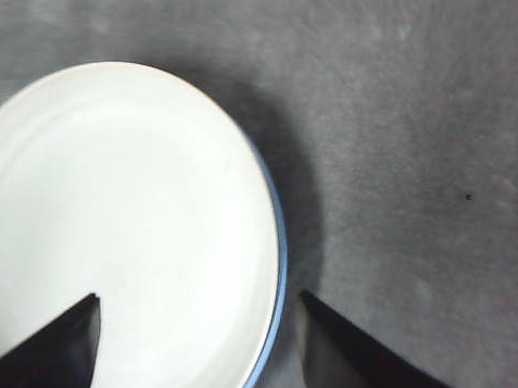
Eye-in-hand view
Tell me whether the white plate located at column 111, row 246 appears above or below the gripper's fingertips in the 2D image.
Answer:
above
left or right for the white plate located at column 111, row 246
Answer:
left
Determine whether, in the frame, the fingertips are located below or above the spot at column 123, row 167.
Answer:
below
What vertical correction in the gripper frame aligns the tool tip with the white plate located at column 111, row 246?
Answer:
down by 0.055 m
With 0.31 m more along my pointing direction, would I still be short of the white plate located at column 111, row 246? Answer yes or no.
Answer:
no
